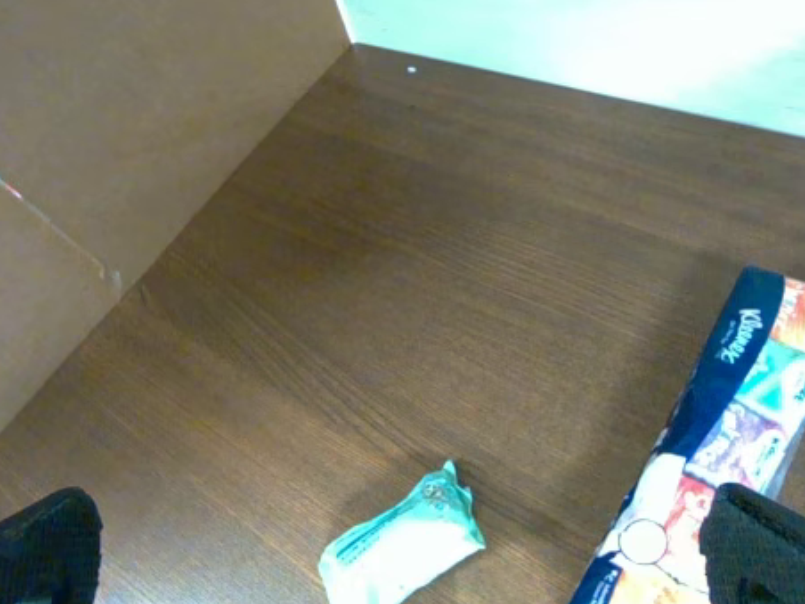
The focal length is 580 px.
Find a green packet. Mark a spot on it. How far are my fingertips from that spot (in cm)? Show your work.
Where the fingertips would meet: pixel (417, 519), depth ≈ 9.5 cm
Green packet: pixel (396, 551), depth ≈ 37.2 cm
Forward = object depth - fingertip depth = 37.2 - 9.5 = 27.7 cm
Right of the fingertips ≈ -1.7 cm
Down from the fingertips ≈ 11.8 cm
Total distance = √(forward² + right² + down²) = √(27.7² + (-1.7)² + 11.8²) = 30.2 cm
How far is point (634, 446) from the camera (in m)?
0.410
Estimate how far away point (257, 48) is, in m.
0.628
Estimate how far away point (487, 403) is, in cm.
45.3
